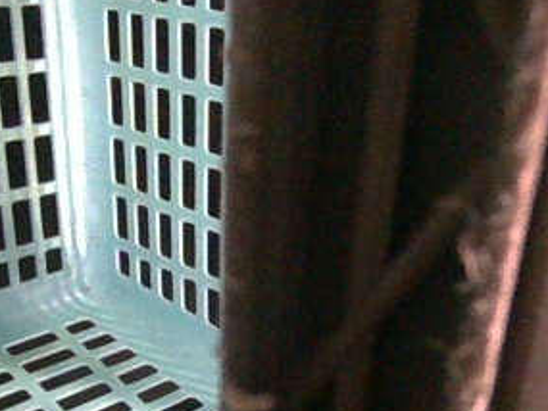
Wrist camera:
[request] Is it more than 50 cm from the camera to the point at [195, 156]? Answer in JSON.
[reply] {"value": false}
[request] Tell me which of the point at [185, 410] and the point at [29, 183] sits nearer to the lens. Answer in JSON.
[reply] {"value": "point at [185, 410]"}
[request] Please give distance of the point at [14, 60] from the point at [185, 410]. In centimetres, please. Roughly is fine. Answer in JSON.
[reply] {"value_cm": 16}
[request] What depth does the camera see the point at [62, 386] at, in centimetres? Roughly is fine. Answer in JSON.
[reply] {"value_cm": 32}
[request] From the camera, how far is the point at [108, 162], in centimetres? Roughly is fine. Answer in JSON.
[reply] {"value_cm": 35}
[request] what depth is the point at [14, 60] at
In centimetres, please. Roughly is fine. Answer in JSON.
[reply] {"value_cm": 33}
